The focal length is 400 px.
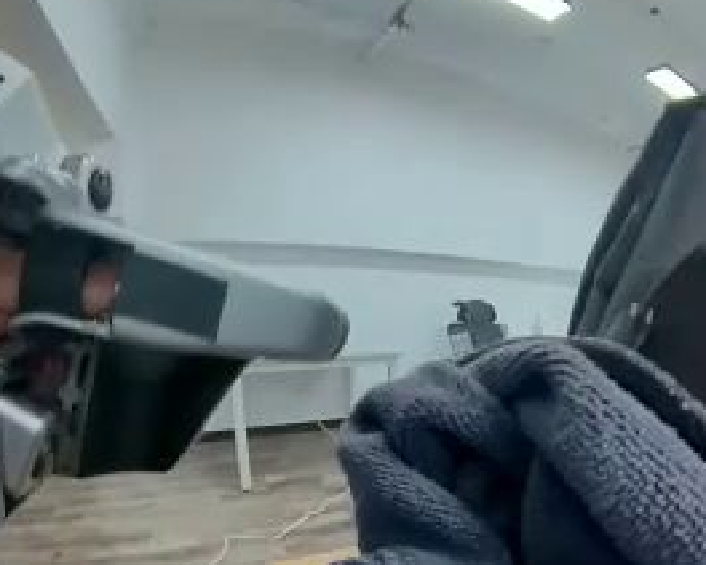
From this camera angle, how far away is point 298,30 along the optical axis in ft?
10.403

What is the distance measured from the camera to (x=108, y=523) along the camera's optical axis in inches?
68.58

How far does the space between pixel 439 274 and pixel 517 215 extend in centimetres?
101.5

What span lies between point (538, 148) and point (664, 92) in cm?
141.2

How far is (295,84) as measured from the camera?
3.191 m

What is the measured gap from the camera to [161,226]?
2952mm

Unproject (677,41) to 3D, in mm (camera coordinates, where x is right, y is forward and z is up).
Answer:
(2519, 2616, 2215)

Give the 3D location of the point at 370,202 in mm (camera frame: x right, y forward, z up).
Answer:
(130, 3364, 650)

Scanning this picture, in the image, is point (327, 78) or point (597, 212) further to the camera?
point (597, 212)

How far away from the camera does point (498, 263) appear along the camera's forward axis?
3.706 m

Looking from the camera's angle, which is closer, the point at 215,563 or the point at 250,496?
the point at 215,563

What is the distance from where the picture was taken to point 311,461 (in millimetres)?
2579

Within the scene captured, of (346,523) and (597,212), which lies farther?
(597,212)

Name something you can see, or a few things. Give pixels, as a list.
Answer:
- cloth (592, 496)

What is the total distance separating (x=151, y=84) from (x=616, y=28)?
351.9 centimetres

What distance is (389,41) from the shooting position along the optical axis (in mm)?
3290

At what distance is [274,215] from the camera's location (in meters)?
3.173

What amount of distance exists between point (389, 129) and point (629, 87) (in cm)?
237.9
